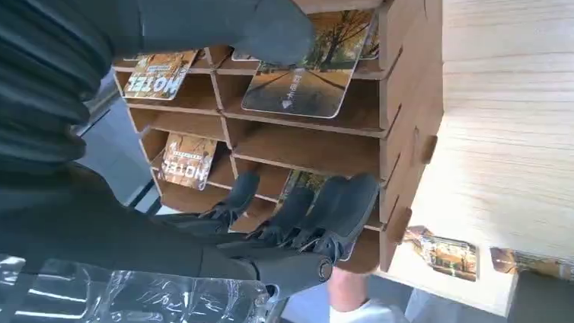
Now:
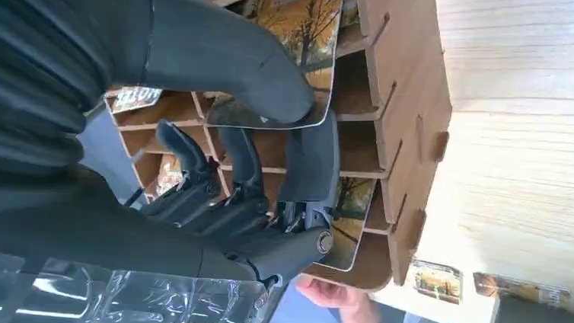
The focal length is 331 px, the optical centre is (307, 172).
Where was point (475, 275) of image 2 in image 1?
[492, 250]
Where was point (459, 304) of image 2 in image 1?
[475, 281]
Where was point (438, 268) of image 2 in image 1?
[453, 244]
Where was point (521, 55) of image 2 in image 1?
[540, 5]
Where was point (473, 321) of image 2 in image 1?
[490, 299]
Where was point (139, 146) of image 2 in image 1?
[147, 122]
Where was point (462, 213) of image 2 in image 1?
[478, 185]
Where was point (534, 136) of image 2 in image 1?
[554, 97]
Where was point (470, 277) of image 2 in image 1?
[487, 253]
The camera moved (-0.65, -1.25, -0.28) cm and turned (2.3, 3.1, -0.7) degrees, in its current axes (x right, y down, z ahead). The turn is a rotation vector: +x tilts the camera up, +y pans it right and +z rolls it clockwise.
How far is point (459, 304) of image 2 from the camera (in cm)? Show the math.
In image 1: (475, 281)
Lens distortion: small
Without the rotation = (475, 281) rotated by (-2.3, -3.1, 0.7) degrees = (454, 295)
Shift in y = 295 - 304 = -9 px, too small to triangulate
Estimated depth ≈ 43.7 cm
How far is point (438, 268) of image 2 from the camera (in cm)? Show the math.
In image 1: (453, 244)
Lens distortion: small
Without the rotation = (453, 244) rotated by (-2.3, -3.1, 0.7) degrees = (432, 258)
Shift in y = 258 - 268 = -10 px
Pixels from centre = 258 - 172 = 86 px
Depth = (focal length * move down - pixels from centre * move ahead) / shift = (331 * (-1.25) - 86 * (-0.28)) / (-10) = (-413.75 - (-24.08)) / (-10) = -389.67 / (-10) = 39.0 cm
